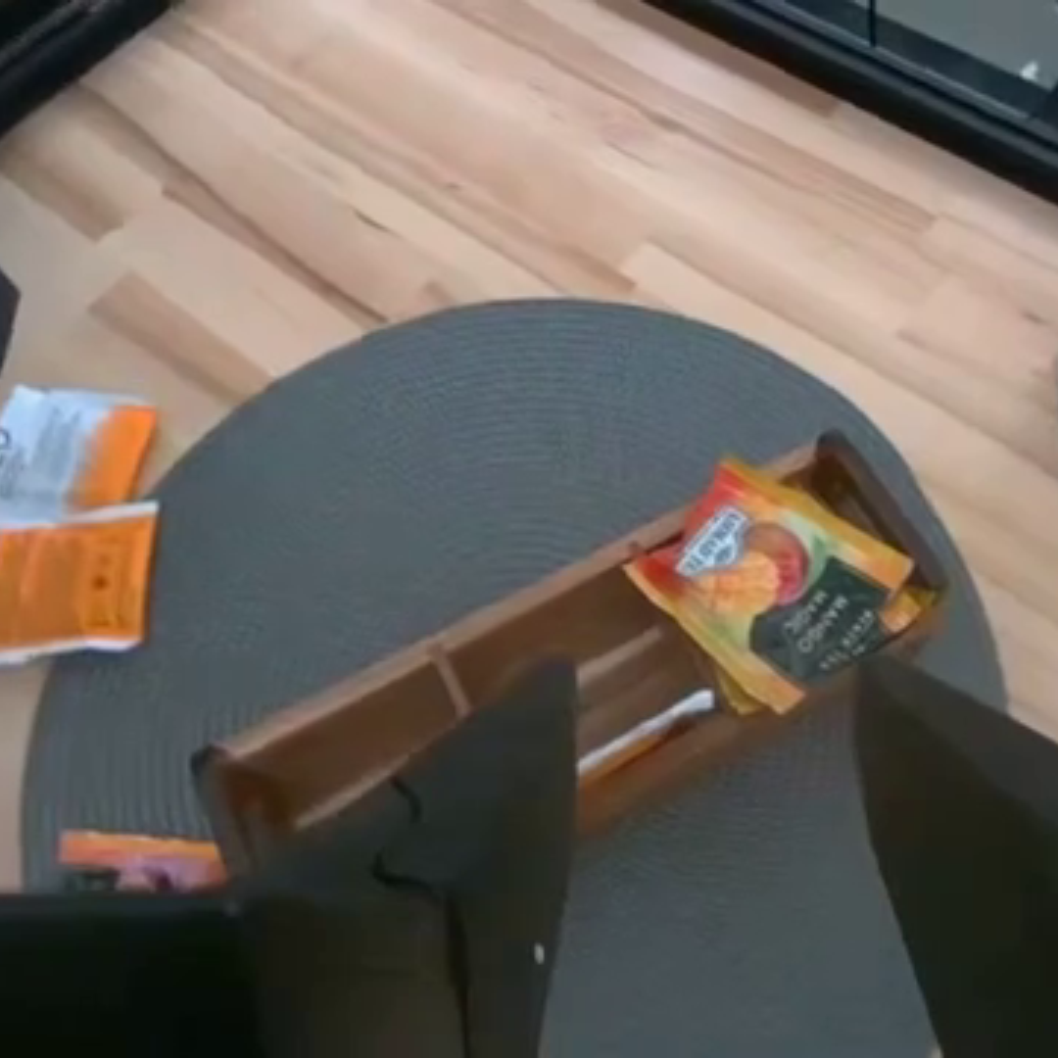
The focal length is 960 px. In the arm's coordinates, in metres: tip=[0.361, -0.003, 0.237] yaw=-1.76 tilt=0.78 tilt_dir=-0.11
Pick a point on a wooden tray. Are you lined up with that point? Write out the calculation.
Wooden tray: at (301, 765)
Where the gripper would land, going straight down: (723, 877)
Offset right in the picture ≈ -0.143 m
Offset up in the picture ≈ 0.035 m
Picture right, in the arm's axes = (cos(yaw), sin(yaw)) = (cos(-1.76), sin(-1.76)) = (-0.188, -0.982)
Picture up, in the arm's axes = (-sin(yaw), cos(yaw)) = (0.982, -0.188)
Move = offset right × picture right + offset up × picture up = -0.143 × (-0.188, -0.982) + 0.035 × (0.982, -0.188) = (0.061, 0.134) m
Target = tip + move = (0.361, -0.003) + (0.061, 0.134) = (0.422, 0.131) m
Length of the move = √(0.061² + 0.134²) = 0.147 m
Lined up (within 0.02 m)? 0.147 ≥ 0.02, so no
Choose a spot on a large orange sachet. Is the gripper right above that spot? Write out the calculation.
Large orange sachet: at (777, 583)
Where the gripper would land, going straight down: (723, 877)
Offset right in the picture ≈ 0.021 m
Offset up in the picture ≈ 0.087 m
Picture right, in the arm's axes = (cos(yaw), sin(yaw)) = (cos(-1.76), sin(-1.76)) = (-0.188, -0.982)
Picture up, in the arm's axes = (-sin(yaw), cos(yaw)) = (0.982, -0.188)
Move = offset right × picture right + offset up × picture up = 0.021 × (-0.188, -0.982) + 0.087 × (0.982, -0.188) = (0.081, -0.037) m
Target = tip + move = (0.361, -0.003) + (0.081, -0.037) = (0.442, -0.040) m
Length of the move = √(0.081² + (-0.037)²) = 0.089 m
Lined up (within 0.02 m)? 0.089 ≥ 0.02, so no
